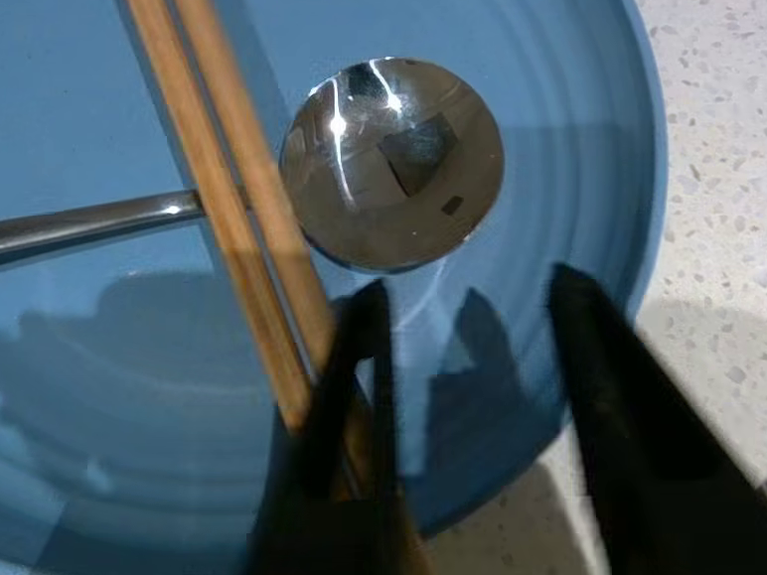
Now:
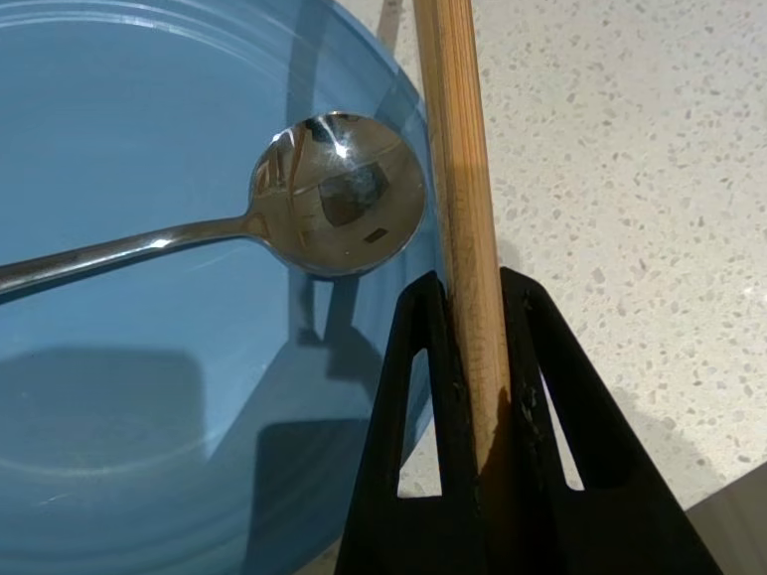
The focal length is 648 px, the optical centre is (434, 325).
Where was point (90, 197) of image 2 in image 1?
out of view
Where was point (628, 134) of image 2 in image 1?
[670, 0]
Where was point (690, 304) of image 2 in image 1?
[760, 218]
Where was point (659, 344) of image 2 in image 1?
[721, 273]
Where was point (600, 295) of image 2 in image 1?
hidden
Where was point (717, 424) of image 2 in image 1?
out of view
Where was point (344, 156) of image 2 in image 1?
moved
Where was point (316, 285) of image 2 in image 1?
moved
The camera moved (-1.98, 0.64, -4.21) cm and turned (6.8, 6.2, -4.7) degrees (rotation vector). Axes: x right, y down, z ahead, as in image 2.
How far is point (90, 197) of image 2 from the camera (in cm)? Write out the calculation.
Same point in image 1: out of view, so can't triangulate
Depth by eye ≈ 19.2 cm
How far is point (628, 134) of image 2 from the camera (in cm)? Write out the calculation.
Same point in image 1: (670, 0)
Lens distortion: small
Corrected for the turn = (670, 0) rotated by (-6.8, -6.2, 4.7) degrees = (605, 116)
Shift in x = 605 − 628 = -23 px
Pixels from centre = 605 − 434 = 171 px
Depth = (focal length × move right − pixels from centre × move ahead) ÷ shift = (648 × (-1.98) − 171 × (-4.21)) ÷ (-23) = (-1283.04 − (-719.91)) ÷ (-23) = -563.13 ÷ (-23) = 24.5 cm
